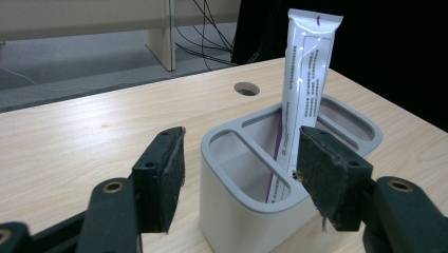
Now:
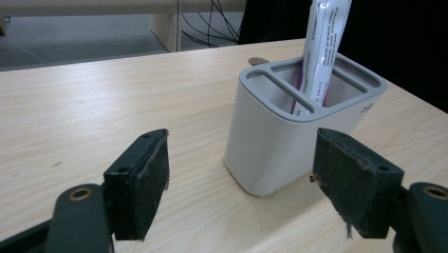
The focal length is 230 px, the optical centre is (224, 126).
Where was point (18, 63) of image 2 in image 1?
[11, 86]
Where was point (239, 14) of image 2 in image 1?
[232, 24]
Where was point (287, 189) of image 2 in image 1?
out of view
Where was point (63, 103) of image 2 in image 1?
[22, 158]
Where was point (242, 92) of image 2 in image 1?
[204, 166]
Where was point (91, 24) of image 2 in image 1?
[85, 42]
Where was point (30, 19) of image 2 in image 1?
[24, 40]
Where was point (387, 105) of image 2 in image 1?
[386, 131]
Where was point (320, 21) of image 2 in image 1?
[298, 67]
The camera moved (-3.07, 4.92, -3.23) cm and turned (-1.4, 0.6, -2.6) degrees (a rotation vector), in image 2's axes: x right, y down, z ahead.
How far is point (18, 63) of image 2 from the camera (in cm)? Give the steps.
Same point in image 1: (11, 86)
Lens distortion: small
With the camera's turn undone = (11, 86) rotated by (1.4, -0.6, 2.6) degrees = (8, 70)
Disparity in x = 8 - 18 = -10 px
Pixels from centre = 8 - 224 = -216 px
Depth = (focal length × move right - pixels from centre × move ahead) / disparity = (230 × (-3.07) - (-216) × (-3.23)) / (-10) = (-706.1 - 697.68) / (-10) = -1403.78 / (-10) = 140.4 cm
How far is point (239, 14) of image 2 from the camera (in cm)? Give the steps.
Same point in image 1: (232, 24)
Lens distortion: small
With the camera's turn undone = (232, 24) rotated by (1.4, -0.6, 2.6) degrees = (234, 18)
Disparity in x = 234 - 239 = -5 px, too small to triangulate
Depth ≈ 203.9 cm
